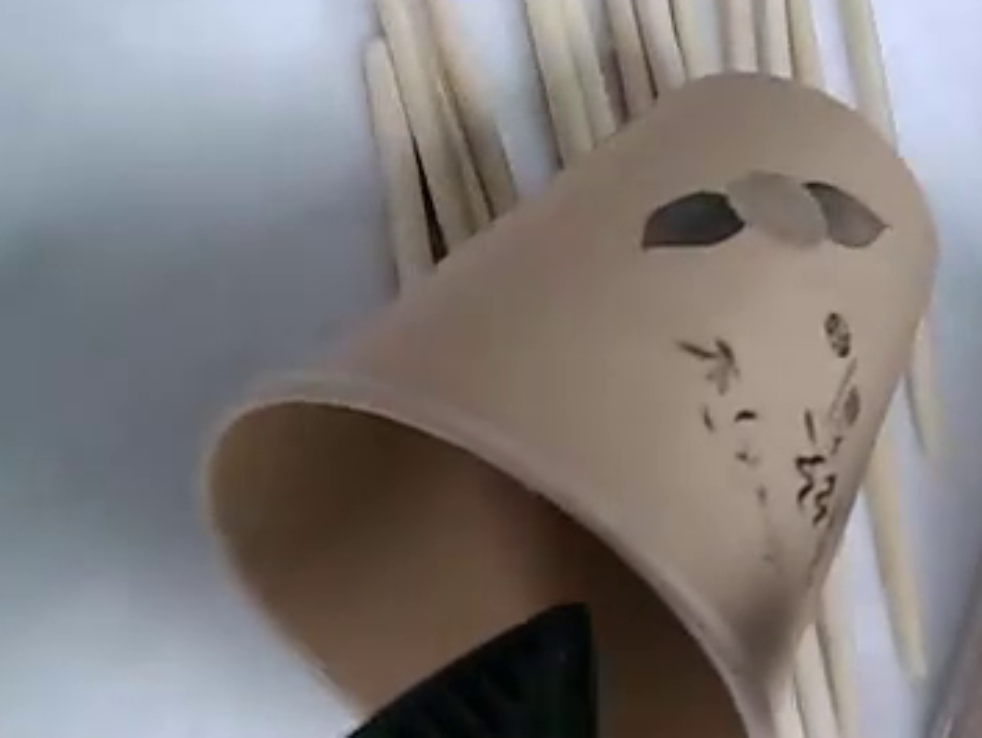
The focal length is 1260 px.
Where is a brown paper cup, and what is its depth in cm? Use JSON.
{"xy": [619, 414], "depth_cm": 11.8}
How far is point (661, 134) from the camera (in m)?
0.156
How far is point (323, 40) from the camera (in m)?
0.195
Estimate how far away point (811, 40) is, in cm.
26.2
